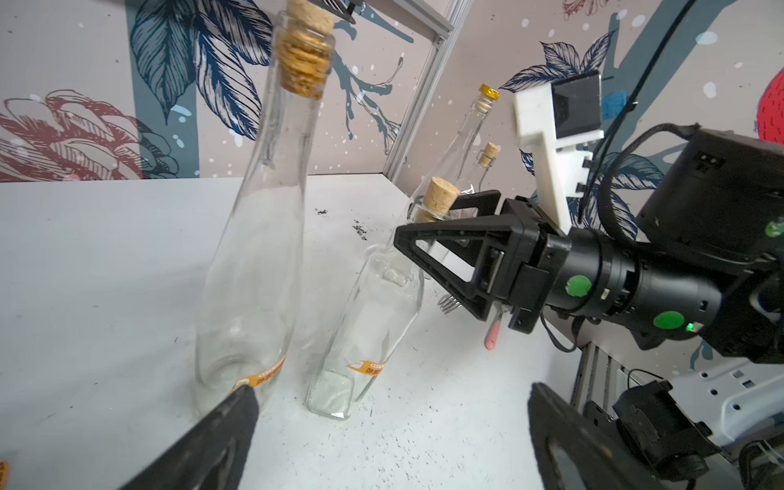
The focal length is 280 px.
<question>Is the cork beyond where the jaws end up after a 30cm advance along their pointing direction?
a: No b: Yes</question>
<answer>a: No</answer>
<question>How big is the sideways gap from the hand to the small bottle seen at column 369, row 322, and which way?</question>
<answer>Left: 1.7cm</answer>
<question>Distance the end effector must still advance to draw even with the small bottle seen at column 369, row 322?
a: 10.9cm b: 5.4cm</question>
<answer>a: 10.9cm</answer>
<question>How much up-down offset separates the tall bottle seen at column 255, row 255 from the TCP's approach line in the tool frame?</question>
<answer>Up: 0.5cm</answer>
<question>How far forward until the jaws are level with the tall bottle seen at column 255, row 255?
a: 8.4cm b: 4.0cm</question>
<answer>a: 8.4cm</answer>
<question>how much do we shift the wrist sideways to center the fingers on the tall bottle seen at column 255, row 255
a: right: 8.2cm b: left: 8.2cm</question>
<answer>b: left: 8.2cm</answer>
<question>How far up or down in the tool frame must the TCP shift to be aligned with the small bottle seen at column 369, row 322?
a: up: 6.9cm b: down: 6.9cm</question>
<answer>b: down: 6.9cm</answer>
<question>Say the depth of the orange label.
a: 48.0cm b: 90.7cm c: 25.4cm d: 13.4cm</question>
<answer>c: 25.4cm</answer>
